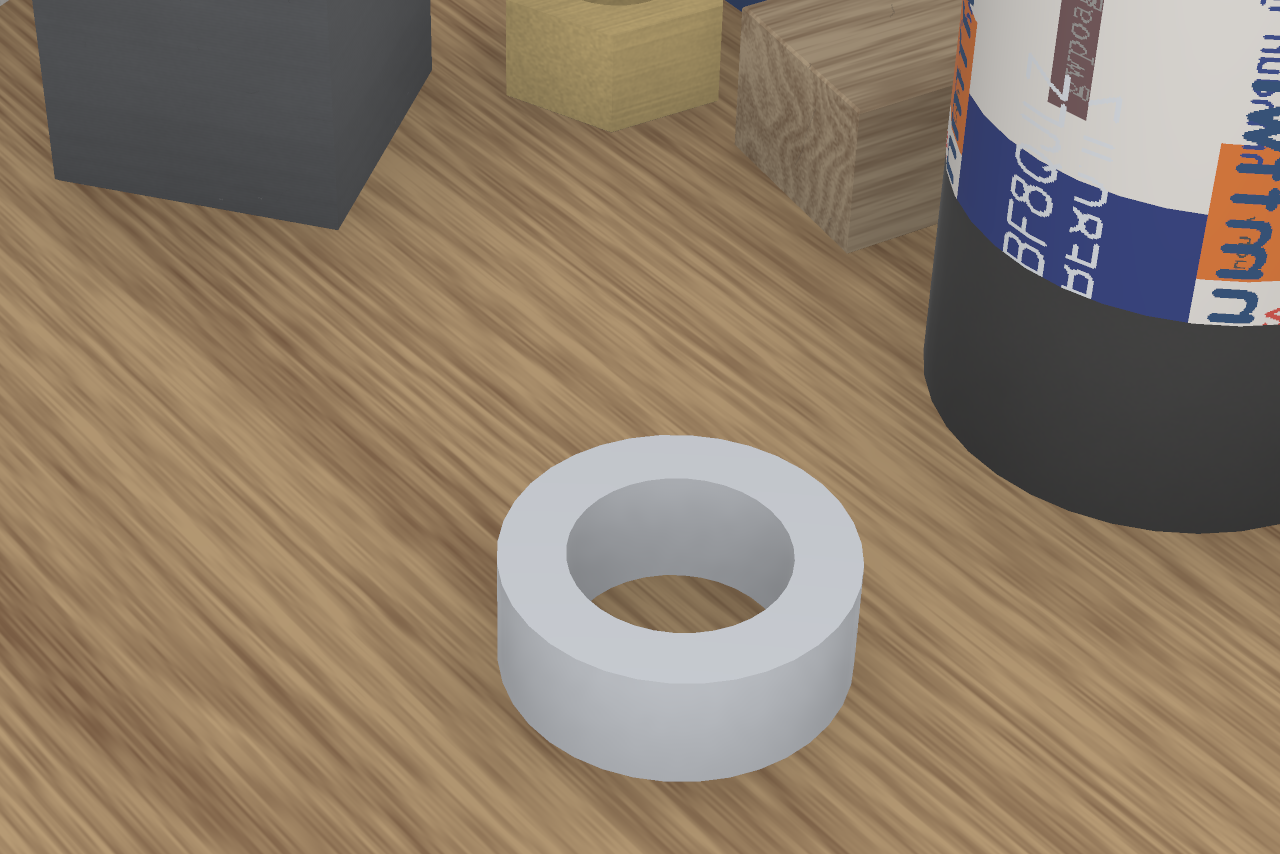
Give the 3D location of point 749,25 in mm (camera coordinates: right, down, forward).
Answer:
(19, -69, 497)

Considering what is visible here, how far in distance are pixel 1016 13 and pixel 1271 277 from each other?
52mm

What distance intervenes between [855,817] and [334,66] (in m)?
0.159

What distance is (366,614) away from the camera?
422 mm

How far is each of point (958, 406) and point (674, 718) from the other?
88 mm

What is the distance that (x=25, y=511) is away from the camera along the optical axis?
437 mm

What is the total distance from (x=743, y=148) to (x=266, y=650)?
146mm

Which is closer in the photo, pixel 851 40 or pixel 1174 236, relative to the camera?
pixel 1174 236

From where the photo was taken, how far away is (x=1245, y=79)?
388mm

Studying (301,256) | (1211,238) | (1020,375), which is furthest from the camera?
(301,256)

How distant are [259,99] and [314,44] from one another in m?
0.016

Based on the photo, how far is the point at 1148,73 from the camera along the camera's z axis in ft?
1.284

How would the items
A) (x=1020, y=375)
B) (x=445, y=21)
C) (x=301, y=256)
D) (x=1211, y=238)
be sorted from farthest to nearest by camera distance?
(x=445, y=21)
(x=301, y=256)
(x=1020, y=375)
(x=1211, y=238)

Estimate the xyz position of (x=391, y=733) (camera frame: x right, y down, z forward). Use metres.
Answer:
(-0.035, 0.043, 0.404)

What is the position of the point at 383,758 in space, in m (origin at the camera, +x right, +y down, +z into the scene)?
(-0.035, 0.046, 0.400)

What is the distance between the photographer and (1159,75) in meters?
0.391

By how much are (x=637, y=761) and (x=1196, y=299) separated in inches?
4.05

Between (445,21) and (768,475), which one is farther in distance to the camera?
(445,21)

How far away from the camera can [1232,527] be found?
0.440 metres

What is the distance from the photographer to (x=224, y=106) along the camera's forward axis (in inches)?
19.00

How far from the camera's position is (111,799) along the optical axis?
1.289 feet

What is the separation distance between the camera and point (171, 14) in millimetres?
473
